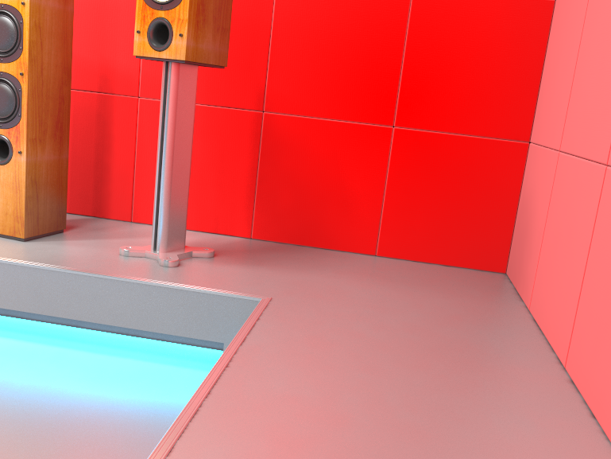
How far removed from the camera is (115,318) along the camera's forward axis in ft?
6.86

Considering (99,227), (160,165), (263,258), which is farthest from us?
(99,227)

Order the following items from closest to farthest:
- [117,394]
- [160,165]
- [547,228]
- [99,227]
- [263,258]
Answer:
[117,394], [547,228], [160,165], [263,258], [99,227]

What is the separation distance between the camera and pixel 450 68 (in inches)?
102

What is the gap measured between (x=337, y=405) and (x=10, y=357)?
3.70 ft

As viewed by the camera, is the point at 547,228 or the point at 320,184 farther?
the point at 320,184

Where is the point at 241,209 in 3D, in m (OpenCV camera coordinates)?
(-0.26, -0.08, 2.80)

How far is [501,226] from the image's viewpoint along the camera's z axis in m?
2.67

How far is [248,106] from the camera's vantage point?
107 inches

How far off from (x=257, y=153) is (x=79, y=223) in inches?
29.6

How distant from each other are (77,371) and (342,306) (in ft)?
2.56

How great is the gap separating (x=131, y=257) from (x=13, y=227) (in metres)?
0.42

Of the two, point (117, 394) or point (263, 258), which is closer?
point (117, 394)

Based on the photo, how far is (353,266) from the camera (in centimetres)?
254

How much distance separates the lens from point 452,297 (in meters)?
2.28

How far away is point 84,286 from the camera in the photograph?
2.08m

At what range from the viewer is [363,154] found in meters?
2.70

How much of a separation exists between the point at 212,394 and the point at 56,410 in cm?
60

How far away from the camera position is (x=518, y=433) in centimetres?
135

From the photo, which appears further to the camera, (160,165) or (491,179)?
(491,179)

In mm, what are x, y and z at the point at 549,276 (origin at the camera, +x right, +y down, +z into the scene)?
(696, 134, 2018)

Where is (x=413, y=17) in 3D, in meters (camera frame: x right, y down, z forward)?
(0.39, -0.77, 2.59)

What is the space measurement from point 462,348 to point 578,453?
531 mm
